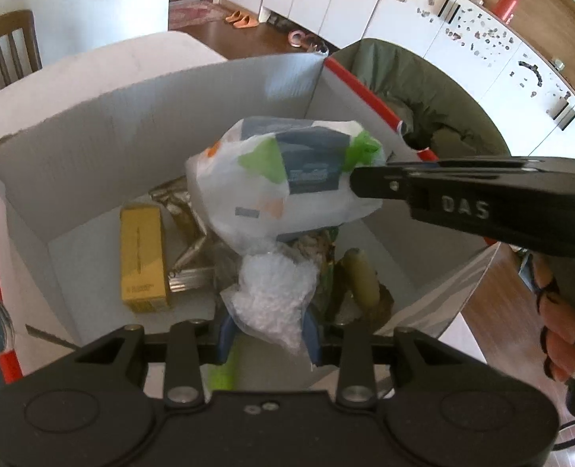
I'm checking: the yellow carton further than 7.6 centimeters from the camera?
yes

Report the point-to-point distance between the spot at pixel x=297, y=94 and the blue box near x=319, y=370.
not in the image

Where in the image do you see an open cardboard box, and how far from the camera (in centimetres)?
x=91, y=128, 15.3 centimeters

